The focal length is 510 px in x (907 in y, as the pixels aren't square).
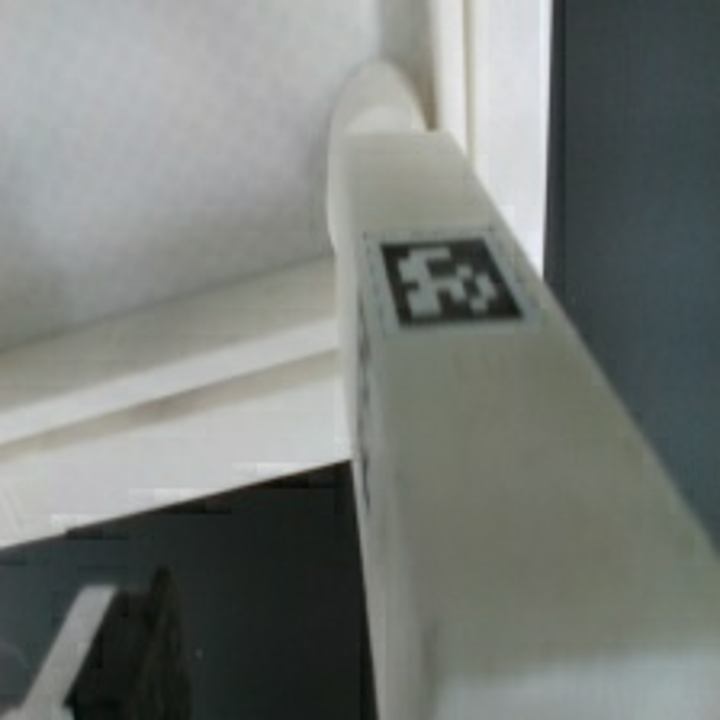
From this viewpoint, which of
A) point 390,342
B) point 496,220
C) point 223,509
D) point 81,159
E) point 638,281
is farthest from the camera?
point 223,509

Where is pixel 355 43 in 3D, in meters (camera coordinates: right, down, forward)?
(-0.003, -0.056, 0.163)

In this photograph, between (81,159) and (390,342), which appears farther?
(81,159)

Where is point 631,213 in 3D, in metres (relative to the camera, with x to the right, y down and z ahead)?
(0.097, -0.029, 0.186)

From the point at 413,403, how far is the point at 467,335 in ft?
0.05

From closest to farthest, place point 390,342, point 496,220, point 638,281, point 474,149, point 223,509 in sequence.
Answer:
point 390,342
point 496,220
point 474,149
point 638,281
point 223,509

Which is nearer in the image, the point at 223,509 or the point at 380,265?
the point at 380,265

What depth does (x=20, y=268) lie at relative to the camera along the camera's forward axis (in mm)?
184

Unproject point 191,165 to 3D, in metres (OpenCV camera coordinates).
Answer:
(-0.060, -0.036, 0.174)

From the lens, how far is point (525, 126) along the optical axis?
5.67 inches

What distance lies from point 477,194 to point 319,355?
0.234 ft

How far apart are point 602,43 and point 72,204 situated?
18.2 centimetres

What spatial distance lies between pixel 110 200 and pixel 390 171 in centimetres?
10.8

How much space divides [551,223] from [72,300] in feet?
0.58

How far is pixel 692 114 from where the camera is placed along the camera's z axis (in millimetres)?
175

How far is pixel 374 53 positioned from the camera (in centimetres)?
16.4

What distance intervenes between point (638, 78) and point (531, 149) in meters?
0.05

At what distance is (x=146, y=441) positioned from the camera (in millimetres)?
176

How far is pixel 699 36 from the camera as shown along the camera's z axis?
0.548 ft

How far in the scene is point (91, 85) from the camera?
16.4 centimetres

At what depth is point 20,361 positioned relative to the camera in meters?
0.19

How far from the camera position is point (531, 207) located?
152 mm
